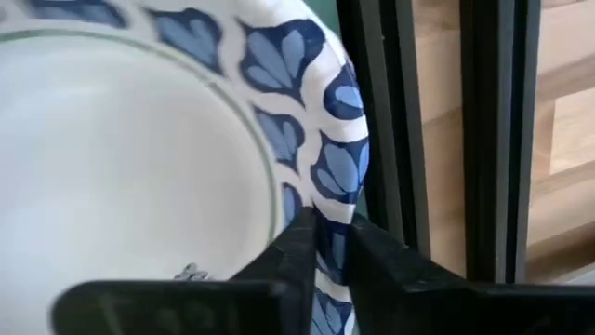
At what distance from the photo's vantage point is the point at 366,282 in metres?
0.075

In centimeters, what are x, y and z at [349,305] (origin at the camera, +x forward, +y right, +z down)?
(9.2, 1.5, 4.2)

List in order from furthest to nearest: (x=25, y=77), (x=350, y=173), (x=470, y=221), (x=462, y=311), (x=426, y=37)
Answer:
(x=470, y=221) → (x=426, y=37) → (x=25, y=77) → (x=350, y=173) → (x=462, y=311)

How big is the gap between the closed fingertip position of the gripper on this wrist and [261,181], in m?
0.043

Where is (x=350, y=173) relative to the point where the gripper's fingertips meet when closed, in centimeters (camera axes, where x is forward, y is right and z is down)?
(-2.4, 0.4, -1.7)

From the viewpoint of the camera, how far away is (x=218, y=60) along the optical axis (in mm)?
110

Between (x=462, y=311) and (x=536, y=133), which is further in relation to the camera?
(x=536, y=133)

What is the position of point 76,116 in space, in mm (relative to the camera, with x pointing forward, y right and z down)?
(115, -87, -20)

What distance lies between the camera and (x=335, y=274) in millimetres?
93

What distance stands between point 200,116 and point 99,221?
6.4 cm

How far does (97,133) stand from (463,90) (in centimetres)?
17.1

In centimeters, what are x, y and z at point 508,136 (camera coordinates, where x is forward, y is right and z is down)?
(15.9, 11.1, -1.7)

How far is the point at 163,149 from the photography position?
12.7 centimetres

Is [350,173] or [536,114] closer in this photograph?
[350,173]

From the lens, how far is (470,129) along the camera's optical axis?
16.0cm

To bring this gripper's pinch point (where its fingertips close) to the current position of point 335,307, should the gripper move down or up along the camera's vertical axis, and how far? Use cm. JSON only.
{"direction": "down", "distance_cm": 2.6}

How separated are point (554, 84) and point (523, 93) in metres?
0.041

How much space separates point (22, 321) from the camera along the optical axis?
131 mm

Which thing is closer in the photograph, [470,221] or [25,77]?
[25,77]

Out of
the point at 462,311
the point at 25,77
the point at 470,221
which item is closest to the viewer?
the point at 462,311

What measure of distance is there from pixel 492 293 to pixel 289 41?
0.074 m

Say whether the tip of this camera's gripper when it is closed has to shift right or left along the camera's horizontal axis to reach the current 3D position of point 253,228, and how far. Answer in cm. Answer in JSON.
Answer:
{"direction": "left", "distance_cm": 3.4}

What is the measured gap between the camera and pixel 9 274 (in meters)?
0.124

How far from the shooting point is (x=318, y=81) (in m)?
0.082

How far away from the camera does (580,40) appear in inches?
6.95

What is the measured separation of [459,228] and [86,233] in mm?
193

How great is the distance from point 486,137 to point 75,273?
21.2cm
